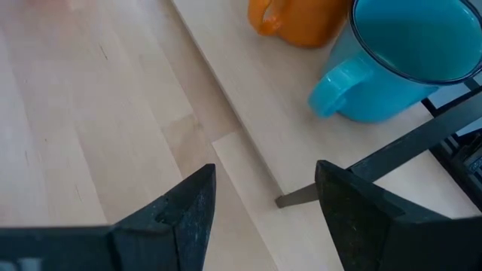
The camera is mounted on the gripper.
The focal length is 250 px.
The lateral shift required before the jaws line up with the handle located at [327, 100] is 6.6 cm right.
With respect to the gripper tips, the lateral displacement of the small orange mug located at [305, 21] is 5.8 cm right.
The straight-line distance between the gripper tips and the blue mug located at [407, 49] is 23.6 cm.
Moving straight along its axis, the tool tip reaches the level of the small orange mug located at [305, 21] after 18.9 cm.
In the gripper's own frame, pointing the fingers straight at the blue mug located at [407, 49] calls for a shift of 15.9 cm right and 5.2 cm up.
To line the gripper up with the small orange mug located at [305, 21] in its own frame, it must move 7.9 cm up.
